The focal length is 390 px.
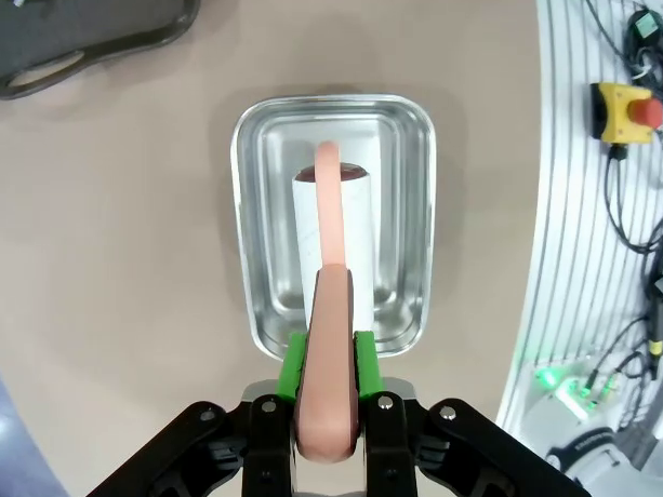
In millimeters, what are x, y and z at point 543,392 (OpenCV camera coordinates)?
(357, 241, 563)

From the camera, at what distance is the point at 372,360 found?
12.6 cm

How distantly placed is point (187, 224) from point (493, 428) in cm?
27.1

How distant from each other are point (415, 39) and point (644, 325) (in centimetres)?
66.5

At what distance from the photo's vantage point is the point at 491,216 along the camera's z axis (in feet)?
1.04

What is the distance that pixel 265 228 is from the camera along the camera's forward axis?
291 mm

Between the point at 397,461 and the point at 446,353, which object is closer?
the point at 397,461

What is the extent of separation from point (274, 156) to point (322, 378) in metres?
0.20

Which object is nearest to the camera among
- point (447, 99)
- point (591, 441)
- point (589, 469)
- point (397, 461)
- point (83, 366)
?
point (397, 461)

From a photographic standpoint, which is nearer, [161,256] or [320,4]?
[320,4]

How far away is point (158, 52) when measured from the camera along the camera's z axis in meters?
0.26

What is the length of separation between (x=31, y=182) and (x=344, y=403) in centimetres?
33.6

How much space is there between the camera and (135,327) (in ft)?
1.07

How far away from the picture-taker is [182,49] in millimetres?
256

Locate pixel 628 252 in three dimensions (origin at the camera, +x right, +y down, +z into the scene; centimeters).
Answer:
(48.0, 0.5, 50.7)

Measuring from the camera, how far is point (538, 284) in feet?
1.67

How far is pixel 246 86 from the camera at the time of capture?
27.0cm

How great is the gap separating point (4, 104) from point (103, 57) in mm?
128

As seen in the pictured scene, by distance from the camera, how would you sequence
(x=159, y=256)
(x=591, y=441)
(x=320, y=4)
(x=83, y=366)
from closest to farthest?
(x=320, y=4)
(x=159, y=256)
(x=83, y=366)
(x=591, y=441)

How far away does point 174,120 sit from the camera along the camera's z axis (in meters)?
0.27

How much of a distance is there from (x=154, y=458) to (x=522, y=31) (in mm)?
360

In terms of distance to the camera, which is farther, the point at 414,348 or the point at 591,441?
the point at 591,441

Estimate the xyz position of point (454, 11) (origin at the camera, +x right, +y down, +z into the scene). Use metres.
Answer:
(0.097, -0.186, 0.259)
